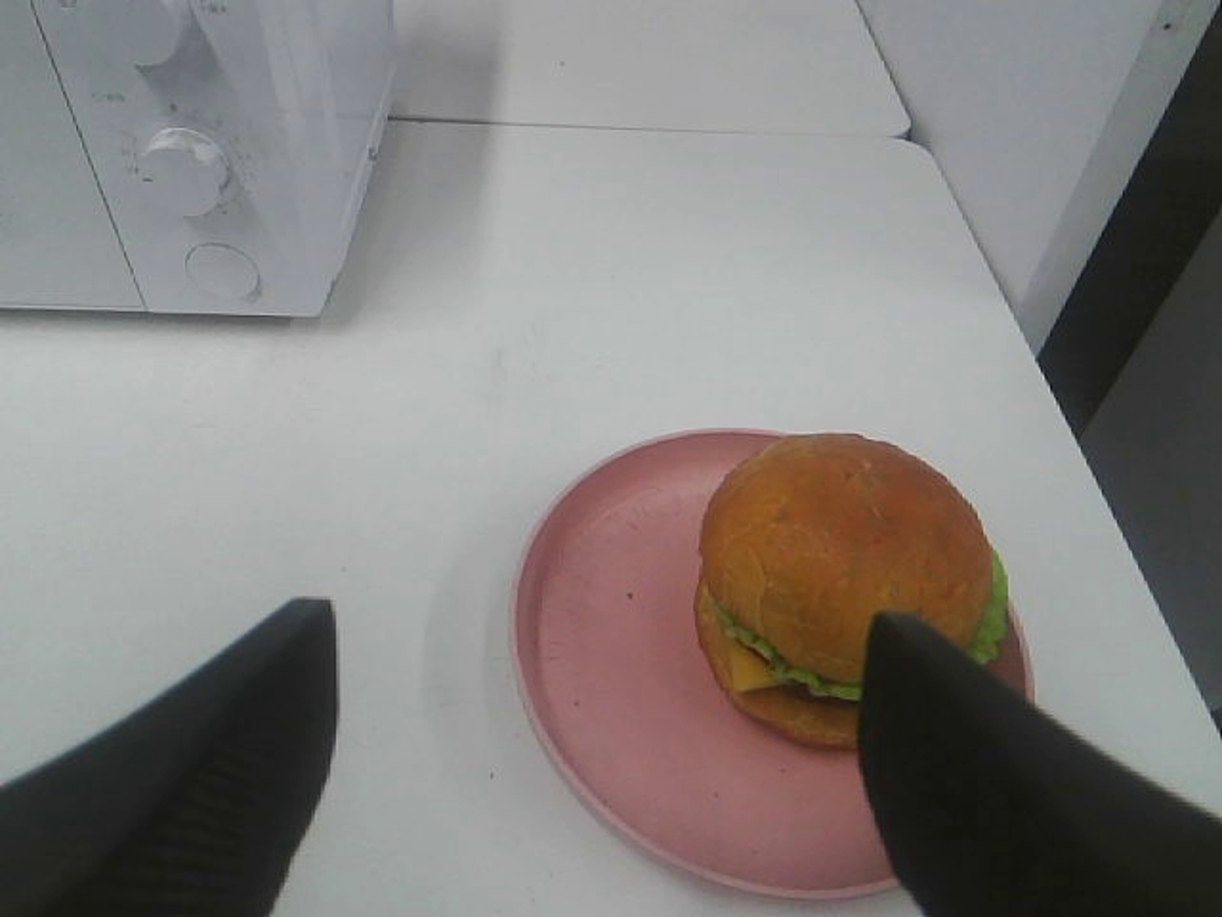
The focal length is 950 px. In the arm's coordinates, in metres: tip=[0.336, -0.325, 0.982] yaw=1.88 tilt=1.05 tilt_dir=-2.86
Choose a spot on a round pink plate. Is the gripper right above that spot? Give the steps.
Round pink plate: pixel (611, 658)
Going straight down, the gripper lands: below the picture
Gap right in the picture: about 0.018 m
Gap up in the picture: about 0.118 m
Picture right, in the arm's axes = (cos(yaw), sin(yaw)) = (cos(1.88), sin(1.88)) = (-0.304, 0.953)
Picture up, in the arm's axes = (-sin(yaw), cos(yaw)) = (-0.953, -0.304)
Move = gap right * picture right + gap up * picture up = 0.018 * (-0.304, 0.953) + 0.118 * (-0.953, -0.304) = (-0.118, -0.019) m
New position = tip + move = (0.336, -0.325) + (-0.118, -0.019) = (0.218, -0.344) m
Length of the move = sqrt((-0.118)^2 + (-0.019)^2) = 0.120 m
Lined up (within 0.02 m)? 0.120 >= 0.02, so no
